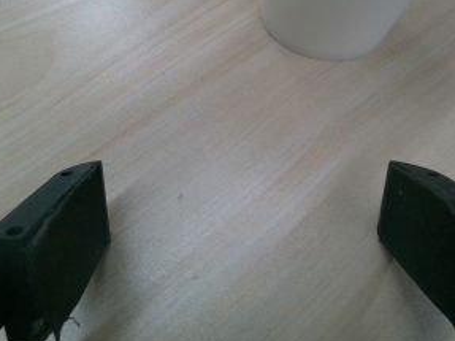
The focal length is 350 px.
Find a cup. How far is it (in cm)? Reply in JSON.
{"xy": [332, 10], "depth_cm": 11.7}
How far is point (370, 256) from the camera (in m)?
0.099
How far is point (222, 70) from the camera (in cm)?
13.4
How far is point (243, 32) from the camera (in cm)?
14.4
